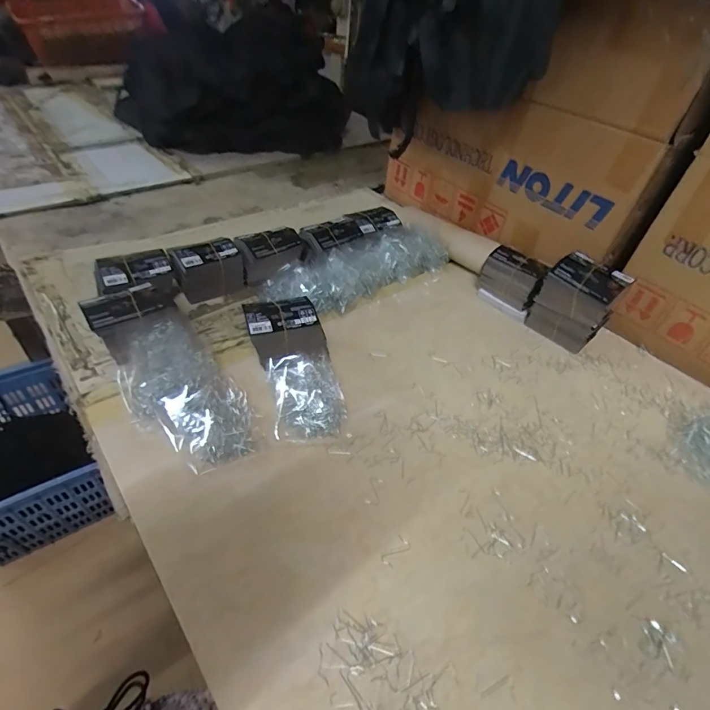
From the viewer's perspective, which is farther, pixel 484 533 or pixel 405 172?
pixel 405 172

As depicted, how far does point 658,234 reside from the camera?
64.2 centimetres

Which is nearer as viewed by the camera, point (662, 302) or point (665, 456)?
point (665, 456)

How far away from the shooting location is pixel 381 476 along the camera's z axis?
0.493m

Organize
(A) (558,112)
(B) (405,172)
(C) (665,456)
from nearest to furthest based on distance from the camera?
(C) (665,456), (A) (558,112), (B) (405,172)

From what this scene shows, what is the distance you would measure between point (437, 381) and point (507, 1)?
543mm

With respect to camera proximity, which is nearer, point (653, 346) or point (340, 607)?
point (340, 607)

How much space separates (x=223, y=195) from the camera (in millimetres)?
945

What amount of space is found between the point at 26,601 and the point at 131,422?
2.667 feet

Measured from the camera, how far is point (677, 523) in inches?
19.17

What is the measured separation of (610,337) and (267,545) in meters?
0.657

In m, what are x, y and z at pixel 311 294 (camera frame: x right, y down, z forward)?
(-0.071, -0.099, 0.673)

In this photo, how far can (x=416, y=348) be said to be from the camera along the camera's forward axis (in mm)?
665

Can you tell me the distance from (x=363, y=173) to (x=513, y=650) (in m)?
1.125

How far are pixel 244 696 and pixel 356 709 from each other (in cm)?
9.3

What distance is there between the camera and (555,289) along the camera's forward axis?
648 mm

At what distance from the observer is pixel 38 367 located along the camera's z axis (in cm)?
108.8

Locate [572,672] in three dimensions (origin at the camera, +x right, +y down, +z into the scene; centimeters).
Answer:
(19.6, 28.7, 37.4)

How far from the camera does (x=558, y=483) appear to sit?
0.513 meters

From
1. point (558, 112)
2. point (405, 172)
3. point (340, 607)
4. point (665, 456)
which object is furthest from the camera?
point (405, 172)

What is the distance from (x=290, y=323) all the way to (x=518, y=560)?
1.288ft

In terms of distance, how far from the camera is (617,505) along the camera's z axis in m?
0.498

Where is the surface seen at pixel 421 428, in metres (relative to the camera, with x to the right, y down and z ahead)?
(0.089, 0.098, 0.550)
